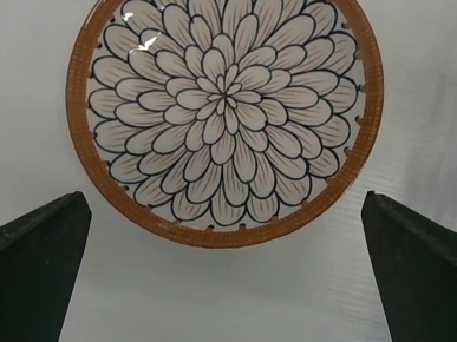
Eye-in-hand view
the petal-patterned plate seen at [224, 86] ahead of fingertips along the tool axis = 156 mm.
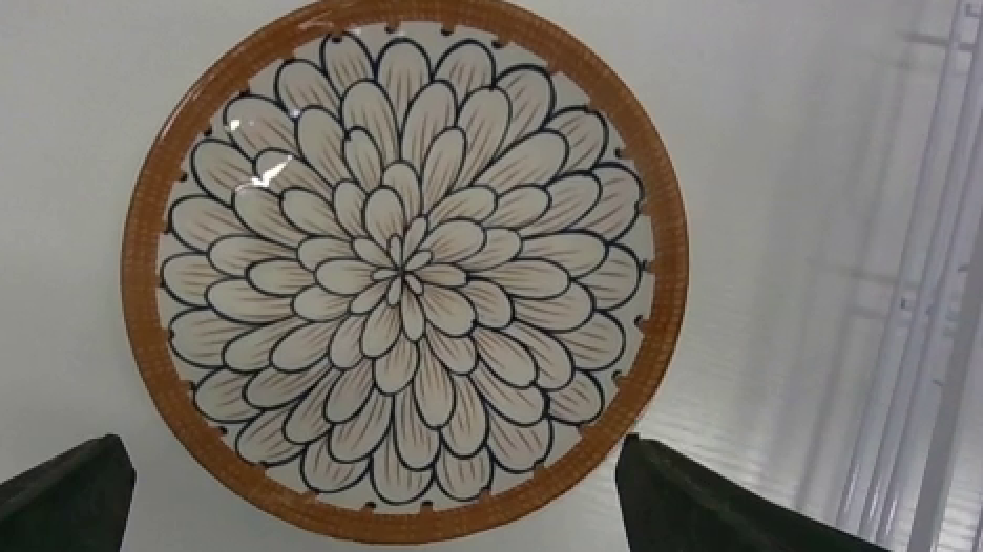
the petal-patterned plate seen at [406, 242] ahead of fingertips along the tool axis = 159 mm.
